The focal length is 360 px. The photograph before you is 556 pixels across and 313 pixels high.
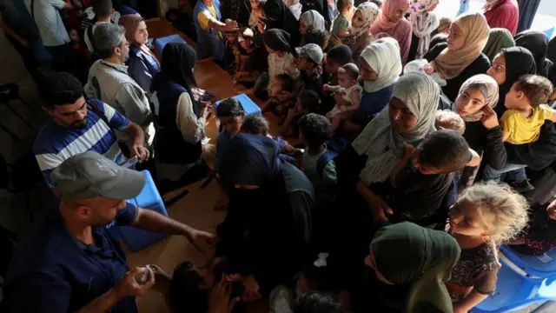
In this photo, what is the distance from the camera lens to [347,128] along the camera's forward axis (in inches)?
108

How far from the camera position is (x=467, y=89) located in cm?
224

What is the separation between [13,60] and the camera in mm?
4703

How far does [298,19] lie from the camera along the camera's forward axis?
13.1 ft

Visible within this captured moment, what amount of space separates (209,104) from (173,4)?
129 inches

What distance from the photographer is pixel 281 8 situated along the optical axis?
147 inches

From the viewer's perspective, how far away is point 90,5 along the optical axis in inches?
149

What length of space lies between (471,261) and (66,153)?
6.95 feet

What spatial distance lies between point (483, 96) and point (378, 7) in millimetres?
1958

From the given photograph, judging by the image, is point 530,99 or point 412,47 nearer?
point 530,99

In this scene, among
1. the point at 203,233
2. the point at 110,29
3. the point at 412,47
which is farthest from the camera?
the point at 412,47

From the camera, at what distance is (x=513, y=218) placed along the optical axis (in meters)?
1.58

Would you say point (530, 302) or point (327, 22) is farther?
point (327, 22)

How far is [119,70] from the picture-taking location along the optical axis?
256 cm

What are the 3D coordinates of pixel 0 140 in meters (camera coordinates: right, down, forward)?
(-2.85, -0.16, 3.73)

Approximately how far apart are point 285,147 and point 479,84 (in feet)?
4.47

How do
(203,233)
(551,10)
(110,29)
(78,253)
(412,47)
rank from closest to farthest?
(78,253) → (203,233) → (110,29) → (412,47) → (551,10)

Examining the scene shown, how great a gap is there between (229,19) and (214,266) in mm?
3160

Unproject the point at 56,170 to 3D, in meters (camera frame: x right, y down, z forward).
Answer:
(-0.84, 0.05, 1.37)

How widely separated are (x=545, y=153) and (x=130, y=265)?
2718mm

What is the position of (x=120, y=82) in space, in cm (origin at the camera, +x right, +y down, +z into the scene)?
(-107, -51, 248)

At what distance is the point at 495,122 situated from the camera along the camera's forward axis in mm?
2193

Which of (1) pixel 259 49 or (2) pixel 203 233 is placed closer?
(2) pixel 203 233
